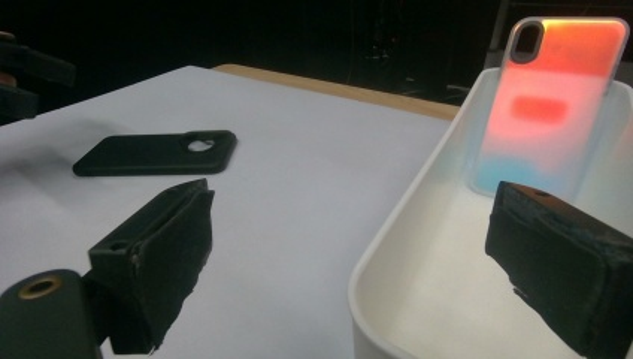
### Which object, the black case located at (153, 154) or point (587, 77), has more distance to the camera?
black case located at (153, 154)

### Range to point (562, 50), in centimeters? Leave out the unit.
24.2

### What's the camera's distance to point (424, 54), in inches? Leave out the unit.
71.8

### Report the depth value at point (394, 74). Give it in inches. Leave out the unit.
79.5

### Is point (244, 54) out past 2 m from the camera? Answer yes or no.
no

